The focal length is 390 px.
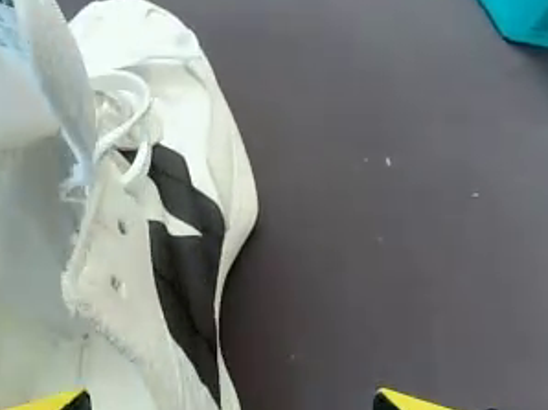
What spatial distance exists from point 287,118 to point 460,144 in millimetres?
104

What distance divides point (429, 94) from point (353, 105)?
0.053 m

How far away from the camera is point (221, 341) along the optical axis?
0.172 meters

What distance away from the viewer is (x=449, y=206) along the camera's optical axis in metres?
0.198

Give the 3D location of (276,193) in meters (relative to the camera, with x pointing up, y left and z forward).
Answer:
(0.006, -0.001, 0.197)

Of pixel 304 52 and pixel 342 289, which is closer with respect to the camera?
pixel 342 289

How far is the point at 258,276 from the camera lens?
18.2 centimetres

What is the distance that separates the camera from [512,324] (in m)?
0.176

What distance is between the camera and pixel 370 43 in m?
0.236

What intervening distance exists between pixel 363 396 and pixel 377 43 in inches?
8.33

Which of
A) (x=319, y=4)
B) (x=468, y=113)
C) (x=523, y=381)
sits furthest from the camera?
(x=319, y=4)

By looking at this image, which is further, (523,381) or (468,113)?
(468,113)

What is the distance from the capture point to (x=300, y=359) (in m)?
0.169

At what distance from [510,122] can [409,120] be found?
3.09 inches

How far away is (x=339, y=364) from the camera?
0.169 meters

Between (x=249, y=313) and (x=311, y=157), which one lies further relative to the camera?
(x=311, y=157)

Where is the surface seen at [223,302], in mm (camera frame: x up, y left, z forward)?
(-46, 24, 178)

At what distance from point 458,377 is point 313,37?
0.216 metres

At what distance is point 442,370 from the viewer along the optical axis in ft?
0.551

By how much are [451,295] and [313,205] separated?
0.282ft

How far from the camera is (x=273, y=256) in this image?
18.6cm

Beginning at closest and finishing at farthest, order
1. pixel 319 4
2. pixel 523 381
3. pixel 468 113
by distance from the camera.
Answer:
pixel 523 381 → pixel 468 113 → pixel 319 4

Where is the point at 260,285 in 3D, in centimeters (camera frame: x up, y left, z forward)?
(-3.8, 0.6, 18.1)
